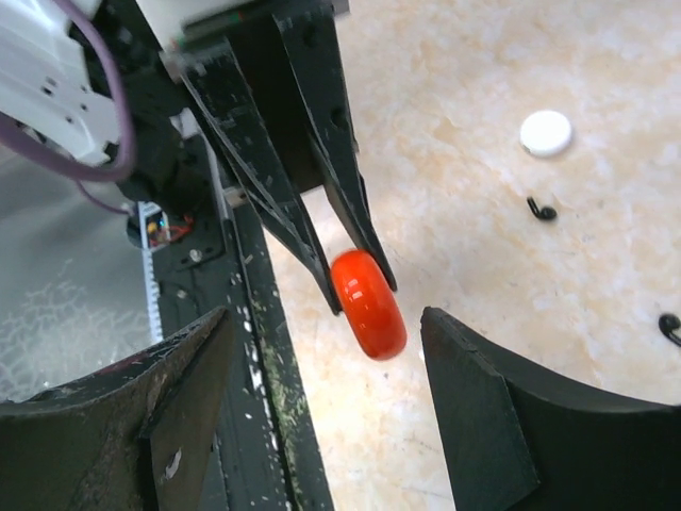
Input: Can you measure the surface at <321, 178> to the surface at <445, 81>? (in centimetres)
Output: Approximately 35 centimetres.
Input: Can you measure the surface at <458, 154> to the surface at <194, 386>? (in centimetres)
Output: Approximately 42 centimetres.
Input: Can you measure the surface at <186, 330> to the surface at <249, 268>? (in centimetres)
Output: Approximately 39 centimetres.
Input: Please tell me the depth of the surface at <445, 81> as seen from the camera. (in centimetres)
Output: The camera is 50 centimetres from the surface at <445, 81>.
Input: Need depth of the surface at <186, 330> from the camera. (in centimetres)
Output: Maybe 12 centimetres.
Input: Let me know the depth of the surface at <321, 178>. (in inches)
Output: Roughly 9 inches.
